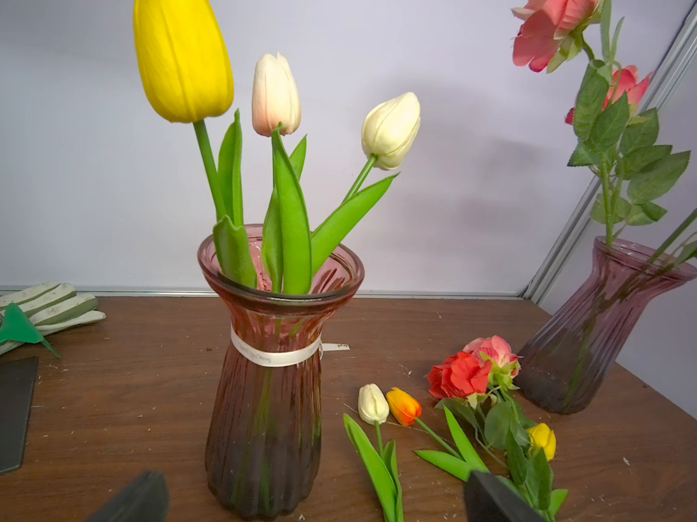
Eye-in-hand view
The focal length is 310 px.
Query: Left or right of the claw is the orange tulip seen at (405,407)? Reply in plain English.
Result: To grasp the orange tulip seen at (405,407), the jaws have to slide right.
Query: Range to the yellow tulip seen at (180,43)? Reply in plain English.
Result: The yellow tulip seen at (180,43) has a depth from the camera of 110 millimetres.
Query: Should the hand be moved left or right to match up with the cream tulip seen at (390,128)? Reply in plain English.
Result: The cream tulip seen at (390,128) lies to the gripper's right.
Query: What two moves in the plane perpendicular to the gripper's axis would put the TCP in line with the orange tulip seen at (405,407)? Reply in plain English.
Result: In the gripper frame, pointing the fingers straight at the orange tulip seen at (405,407) calls for a shift of 112 millimetres right and 188 millimetres down.
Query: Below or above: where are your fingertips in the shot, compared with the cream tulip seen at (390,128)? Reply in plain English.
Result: In the shot, the fingertips are below the cream tulip seen at (390,128).
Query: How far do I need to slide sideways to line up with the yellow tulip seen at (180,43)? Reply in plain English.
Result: For the fingers to line up with the yellow tulip seen at (180,43), the hand should shift 47 millimetres left.
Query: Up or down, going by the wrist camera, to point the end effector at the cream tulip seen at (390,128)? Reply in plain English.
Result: For the jaws to point directly at the cream tulip seen at (390,128), the camera frame direction is up.
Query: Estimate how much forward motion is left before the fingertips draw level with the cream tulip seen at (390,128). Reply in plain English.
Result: The remaining forward travel before the fingers are even with the cream tulip seen at (390,128) is 158 millimetres.
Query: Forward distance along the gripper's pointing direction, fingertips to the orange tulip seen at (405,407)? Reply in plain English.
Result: Moving straight along its axis, the tool tip reaches the level of the orange tulip seen at (405,407) after 216 millimetres.
